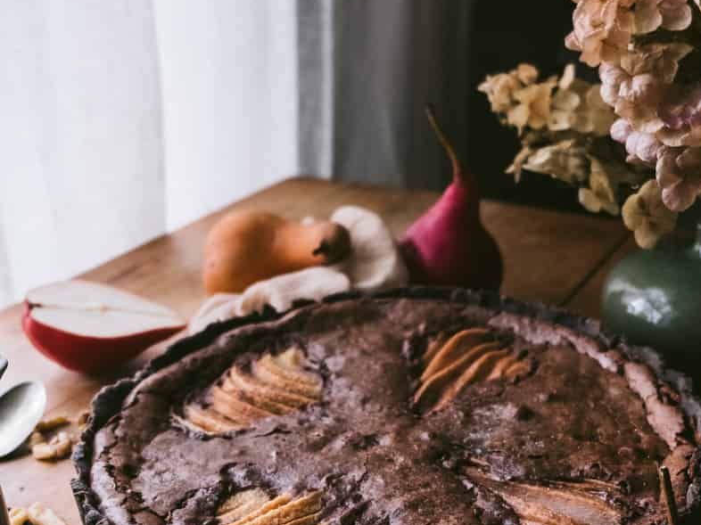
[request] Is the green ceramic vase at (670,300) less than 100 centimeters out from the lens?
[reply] Yes
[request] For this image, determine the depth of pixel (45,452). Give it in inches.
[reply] About 24.4 inches
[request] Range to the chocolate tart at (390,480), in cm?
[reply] About 56.8 centimeters
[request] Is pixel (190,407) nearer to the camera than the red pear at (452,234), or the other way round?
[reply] Pixel (190,407)
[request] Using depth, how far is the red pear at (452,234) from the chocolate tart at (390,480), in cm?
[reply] About 20.9 centimeters
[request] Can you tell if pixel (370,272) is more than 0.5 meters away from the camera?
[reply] Yes
